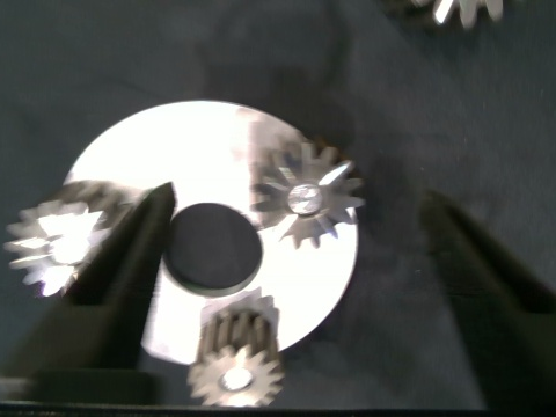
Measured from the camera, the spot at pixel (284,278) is 18.5 cm away.
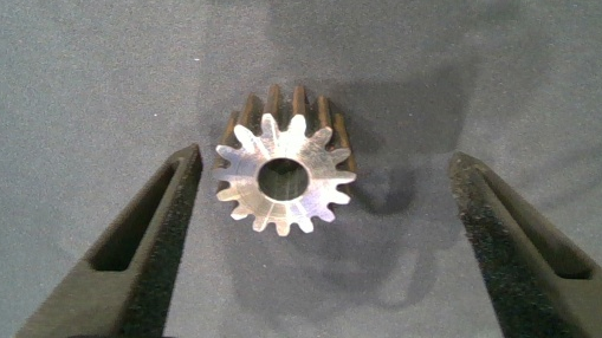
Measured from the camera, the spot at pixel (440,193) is 14.6 cm away.
